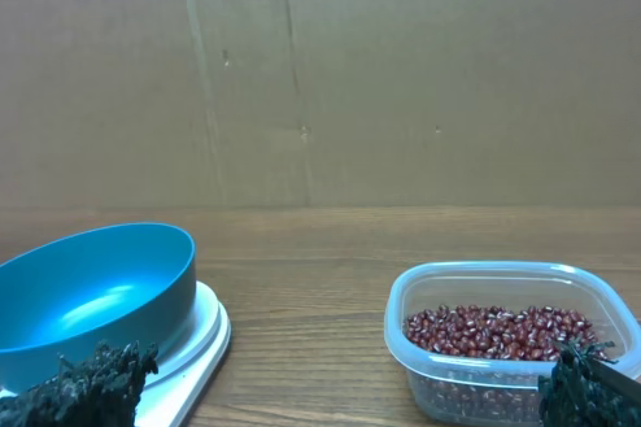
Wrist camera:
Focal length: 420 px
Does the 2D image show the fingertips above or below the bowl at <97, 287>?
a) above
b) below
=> b
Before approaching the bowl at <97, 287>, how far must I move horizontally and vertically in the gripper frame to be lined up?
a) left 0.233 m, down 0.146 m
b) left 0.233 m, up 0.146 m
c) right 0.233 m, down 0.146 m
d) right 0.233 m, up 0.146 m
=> a
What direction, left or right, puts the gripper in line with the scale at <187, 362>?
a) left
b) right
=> a
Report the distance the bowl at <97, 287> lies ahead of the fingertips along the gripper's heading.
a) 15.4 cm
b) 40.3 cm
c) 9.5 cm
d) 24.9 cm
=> d
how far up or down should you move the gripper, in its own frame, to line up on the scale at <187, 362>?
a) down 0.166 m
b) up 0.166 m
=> a
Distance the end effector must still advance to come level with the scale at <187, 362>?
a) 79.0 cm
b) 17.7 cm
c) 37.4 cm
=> b
